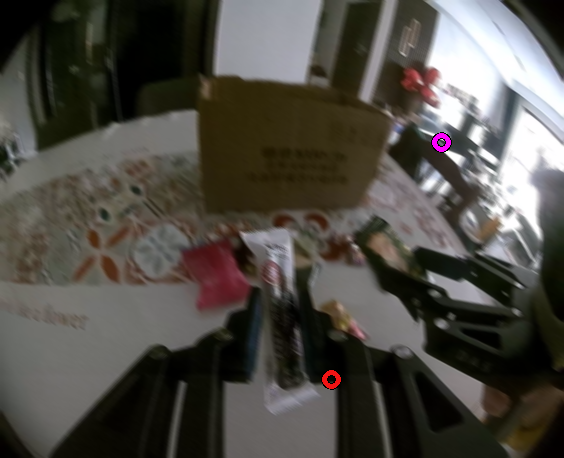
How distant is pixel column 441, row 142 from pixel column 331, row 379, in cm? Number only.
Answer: 355.8
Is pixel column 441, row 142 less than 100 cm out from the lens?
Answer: no
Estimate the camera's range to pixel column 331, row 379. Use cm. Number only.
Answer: 6.6
